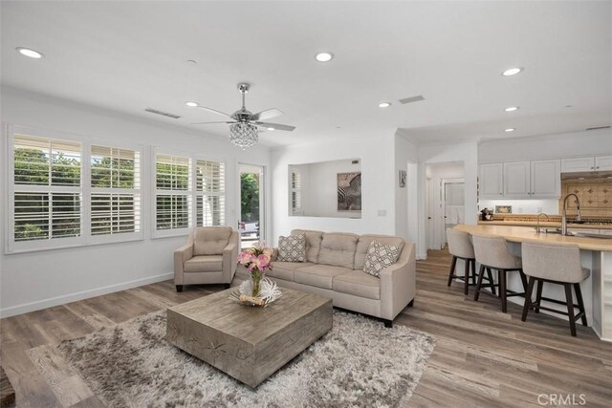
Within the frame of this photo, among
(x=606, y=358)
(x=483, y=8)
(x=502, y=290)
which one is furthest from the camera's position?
(x=502, y=290)

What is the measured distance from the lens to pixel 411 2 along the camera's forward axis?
6.33 ft

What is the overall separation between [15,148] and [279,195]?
4.67 m

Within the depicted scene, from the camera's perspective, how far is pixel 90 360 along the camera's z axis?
98.6 inches

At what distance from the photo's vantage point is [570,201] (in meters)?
5.85

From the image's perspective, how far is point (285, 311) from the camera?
260 centimetres

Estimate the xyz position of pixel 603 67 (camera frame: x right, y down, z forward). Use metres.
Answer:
(3.02, -1.39, 2.85)

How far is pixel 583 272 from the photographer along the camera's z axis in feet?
9.67

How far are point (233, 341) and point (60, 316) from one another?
2.82 m

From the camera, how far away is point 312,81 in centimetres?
321

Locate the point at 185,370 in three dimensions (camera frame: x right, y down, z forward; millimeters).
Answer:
(-1015, 1397, 2359)

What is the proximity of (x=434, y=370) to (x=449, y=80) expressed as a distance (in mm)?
2963

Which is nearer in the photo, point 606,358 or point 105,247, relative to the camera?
point 606,358

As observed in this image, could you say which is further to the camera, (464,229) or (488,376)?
(464,229)

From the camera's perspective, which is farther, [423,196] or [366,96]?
[423,196]

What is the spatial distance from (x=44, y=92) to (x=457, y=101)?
5432 mm

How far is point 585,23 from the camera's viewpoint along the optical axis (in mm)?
2158

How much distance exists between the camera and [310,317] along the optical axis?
104 inches

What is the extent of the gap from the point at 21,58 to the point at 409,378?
4.62 meters

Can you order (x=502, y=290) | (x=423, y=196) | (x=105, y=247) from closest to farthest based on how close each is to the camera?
(x=502, y=290)
(x=105, y=247)
(x=423, y=196)

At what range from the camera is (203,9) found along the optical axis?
1999mm

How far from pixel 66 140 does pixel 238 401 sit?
4.12 m

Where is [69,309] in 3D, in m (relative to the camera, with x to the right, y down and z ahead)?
(-3.13, 1.39, 3.71)
